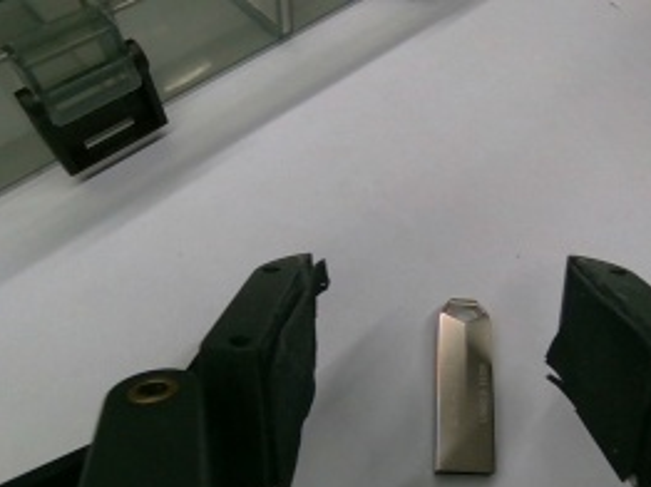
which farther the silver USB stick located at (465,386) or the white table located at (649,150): the white table
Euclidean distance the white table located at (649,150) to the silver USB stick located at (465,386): 10 centimeters
